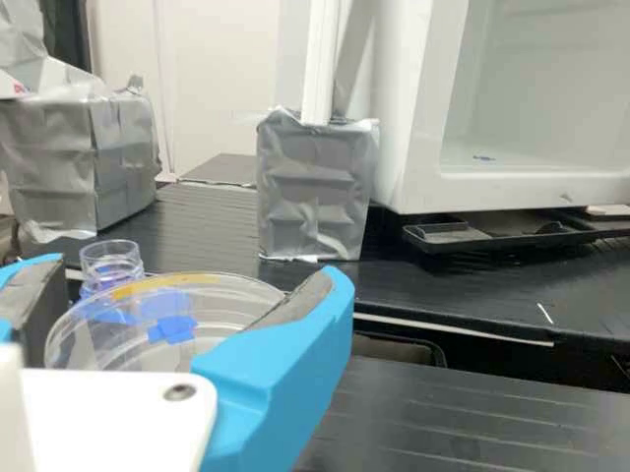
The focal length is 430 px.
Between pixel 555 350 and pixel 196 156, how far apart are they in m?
1.15

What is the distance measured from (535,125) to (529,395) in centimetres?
45.3

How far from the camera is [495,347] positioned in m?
0.30

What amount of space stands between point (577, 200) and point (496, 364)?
0.787ft

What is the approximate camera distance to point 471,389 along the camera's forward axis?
0.22 m

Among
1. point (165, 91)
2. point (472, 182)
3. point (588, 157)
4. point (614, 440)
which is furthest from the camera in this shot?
point (165, 91)

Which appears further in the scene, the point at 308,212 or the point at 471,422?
the point at 308,212

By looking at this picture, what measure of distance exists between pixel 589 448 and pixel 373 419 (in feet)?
0.31

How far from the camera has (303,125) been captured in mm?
325

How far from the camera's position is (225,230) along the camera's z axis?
41.8cm

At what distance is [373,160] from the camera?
33.9cm

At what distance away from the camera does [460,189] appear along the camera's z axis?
380 millimetres

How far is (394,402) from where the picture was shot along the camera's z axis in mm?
207

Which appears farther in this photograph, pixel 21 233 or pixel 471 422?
pixel 21 233

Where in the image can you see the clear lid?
[236, 309]

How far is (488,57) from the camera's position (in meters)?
0.64

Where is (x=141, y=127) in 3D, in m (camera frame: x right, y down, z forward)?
(-0.175, -0.107, 0.426)

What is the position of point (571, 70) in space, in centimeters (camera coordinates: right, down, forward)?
(30.4, -20.0, 52.3)
